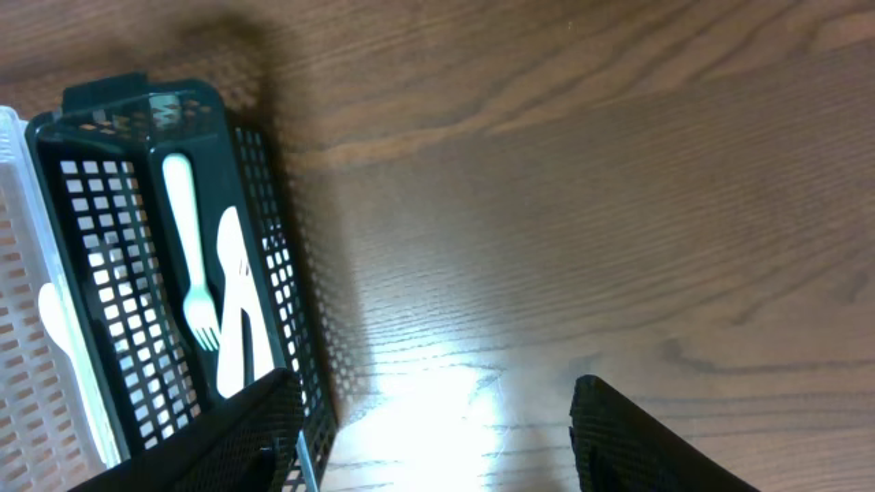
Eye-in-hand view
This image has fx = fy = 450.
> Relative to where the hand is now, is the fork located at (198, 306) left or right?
left
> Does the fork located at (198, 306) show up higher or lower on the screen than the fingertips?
higher
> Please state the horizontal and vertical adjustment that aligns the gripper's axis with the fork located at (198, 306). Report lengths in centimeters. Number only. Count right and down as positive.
-18.5, 11.7
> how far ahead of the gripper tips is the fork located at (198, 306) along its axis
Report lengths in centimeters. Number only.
22.1
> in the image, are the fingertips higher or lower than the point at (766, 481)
higher
